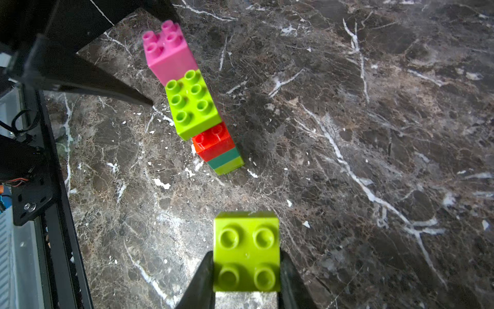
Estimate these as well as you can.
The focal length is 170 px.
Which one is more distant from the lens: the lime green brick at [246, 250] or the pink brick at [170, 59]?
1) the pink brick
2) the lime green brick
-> 1
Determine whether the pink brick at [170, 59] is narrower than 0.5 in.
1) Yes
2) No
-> 2
